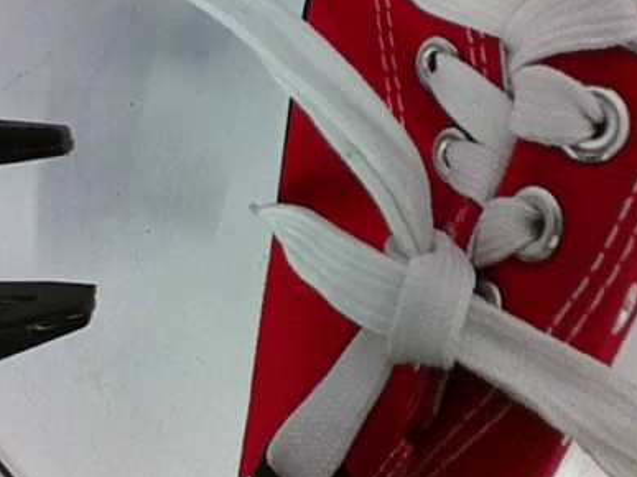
The knot length in metres?
0.017 m

Checking: how far is the knot at pixel <440, 277> from the shoe at pixel <506, 69>?
a: 0.017 m
b: 0.034 m
c: 0.070 m
b

